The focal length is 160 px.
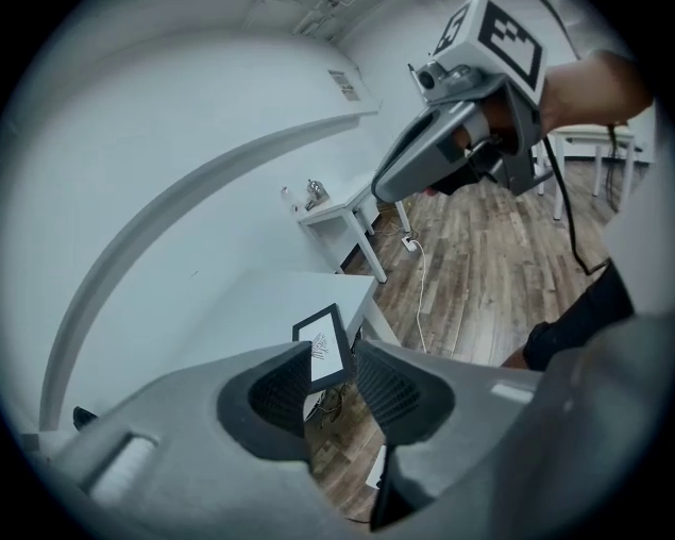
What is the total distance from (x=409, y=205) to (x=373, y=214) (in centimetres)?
55.3

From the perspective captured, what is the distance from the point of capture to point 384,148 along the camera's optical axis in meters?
2.277

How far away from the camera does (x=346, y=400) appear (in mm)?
788

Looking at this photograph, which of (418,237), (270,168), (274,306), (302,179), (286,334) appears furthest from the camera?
(418,237)

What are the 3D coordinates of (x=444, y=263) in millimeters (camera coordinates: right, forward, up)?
(848, 1128, 51)

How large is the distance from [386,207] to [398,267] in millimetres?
1120

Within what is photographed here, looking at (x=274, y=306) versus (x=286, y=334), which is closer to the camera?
(x=286, y=334)

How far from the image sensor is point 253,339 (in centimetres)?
39.7

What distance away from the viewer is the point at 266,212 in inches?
45.67

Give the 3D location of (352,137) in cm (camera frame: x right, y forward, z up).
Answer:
(19.9, 175.5, 176.1)

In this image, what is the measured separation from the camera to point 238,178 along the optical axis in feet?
3.227

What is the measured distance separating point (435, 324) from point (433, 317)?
0.055 meters

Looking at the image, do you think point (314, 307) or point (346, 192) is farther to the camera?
point (346, 192)

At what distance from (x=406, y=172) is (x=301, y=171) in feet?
5.056

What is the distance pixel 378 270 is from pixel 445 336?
0.691m

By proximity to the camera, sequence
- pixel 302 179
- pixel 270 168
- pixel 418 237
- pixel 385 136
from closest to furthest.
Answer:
pixel 270 168 < pixel 302 179 < pixel 418 237 < pixel 385 136

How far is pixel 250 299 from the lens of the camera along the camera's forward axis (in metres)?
0.627

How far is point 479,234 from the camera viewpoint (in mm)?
1095

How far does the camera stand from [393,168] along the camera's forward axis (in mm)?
110

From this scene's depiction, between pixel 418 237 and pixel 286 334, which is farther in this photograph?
pixel 418 237

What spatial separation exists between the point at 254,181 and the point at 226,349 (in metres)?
1.178

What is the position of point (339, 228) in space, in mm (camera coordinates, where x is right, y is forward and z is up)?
(23, 1665, 447)

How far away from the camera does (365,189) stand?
106.3cm
